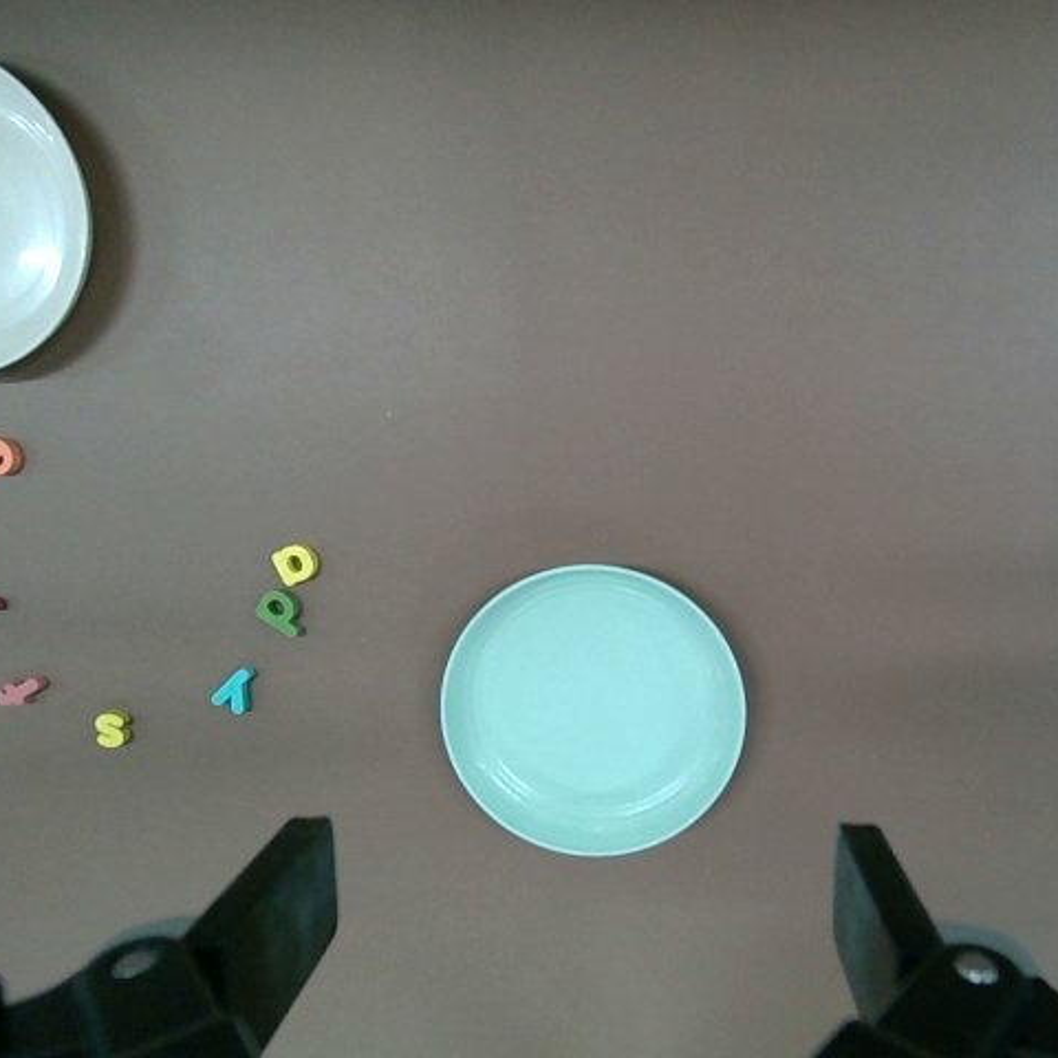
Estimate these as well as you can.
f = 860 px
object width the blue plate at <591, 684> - 19.8 centimeters
